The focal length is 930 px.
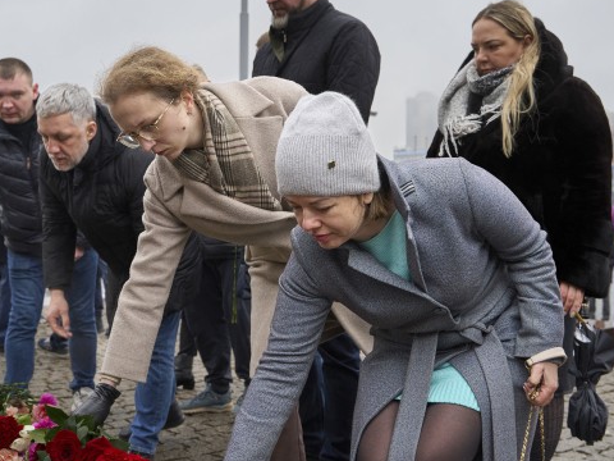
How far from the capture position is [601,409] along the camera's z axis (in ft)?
11.1

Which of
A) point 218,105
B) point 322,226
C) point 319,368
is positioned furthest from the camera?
point 319,368

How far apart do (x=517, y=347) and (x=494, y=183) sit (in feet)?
1.50

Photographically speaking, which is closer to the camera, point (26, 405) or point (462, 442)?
point (462, 442)

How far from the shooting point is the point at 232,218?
10.6 ft

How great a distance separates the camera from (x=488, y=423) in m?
2.49

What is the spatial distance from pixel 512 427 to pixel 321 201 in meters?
0.83

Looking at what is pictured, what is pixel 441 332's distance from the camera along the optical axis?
102 inches

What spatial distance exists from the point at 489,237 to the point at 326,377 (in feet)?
5.19

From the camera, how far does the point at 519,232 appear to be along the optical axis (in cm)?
251

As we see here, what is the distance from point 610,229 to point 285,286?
1.40 metres

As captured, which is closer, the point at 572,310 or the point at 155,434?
the point at 572,310

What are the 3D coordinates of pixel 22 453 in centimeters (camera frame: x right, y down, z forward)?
(-82, 65, 265)

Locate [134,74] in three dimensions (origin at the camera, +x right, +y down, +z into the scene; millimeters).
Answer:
(-557, -503, 3010)

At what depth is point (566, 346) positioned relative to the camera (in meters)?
3.31

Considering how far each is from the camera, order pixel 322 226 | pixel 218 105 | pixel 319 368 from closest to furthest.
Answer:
pixel 322 226 < pixel 218 105 < pixel 319 368

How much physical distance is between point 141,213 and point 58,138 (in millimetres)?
523

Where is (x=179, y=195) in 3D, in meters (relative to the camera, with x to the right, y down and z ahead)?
(-0.46, -0.13, 3.35)

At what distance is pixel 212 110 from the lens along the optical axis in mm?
3216

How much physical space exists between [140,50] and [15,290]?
2.97 meters

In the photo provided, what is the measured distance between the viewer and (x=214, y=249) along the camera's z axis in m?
5.31

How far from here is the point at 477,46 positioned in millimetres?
3594

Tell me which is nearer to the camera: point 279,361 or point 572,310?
point 279,361
